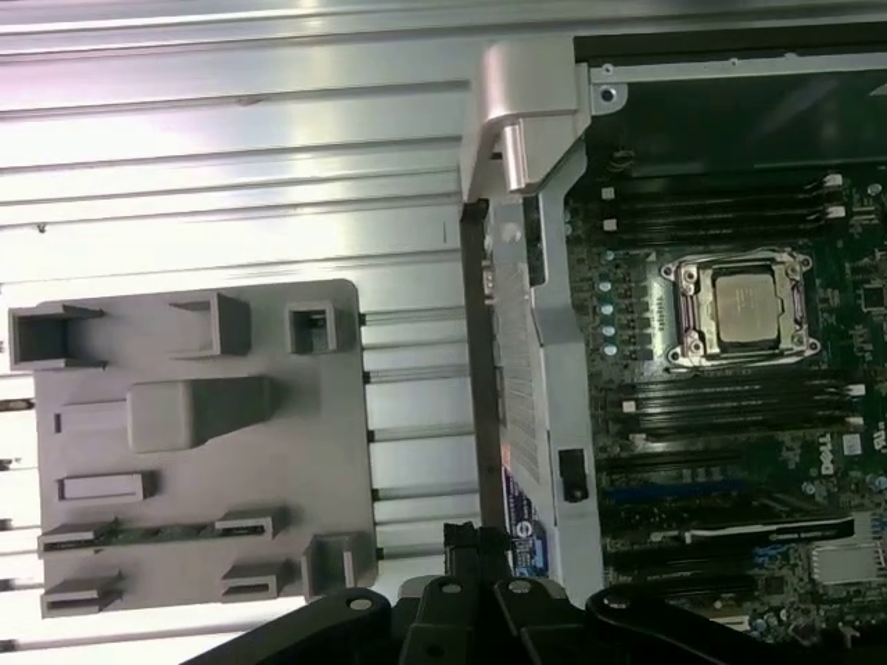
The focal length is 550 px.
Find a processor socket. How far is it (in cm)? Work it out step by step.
Location: (740, 301)
Endpoints: (678, 313), (803, 304)
Size in the image = √((803 - 678)² + (313 - 304)²) = 125 px
True size ≈ 8.4 cm
Distance = focal length × true size / size in the image = 550 × 8.4 / 125 = 37.0 cm
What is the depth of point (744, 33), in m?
0.212
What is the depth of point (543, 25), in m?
0.383
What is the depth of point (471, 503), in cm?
37.1
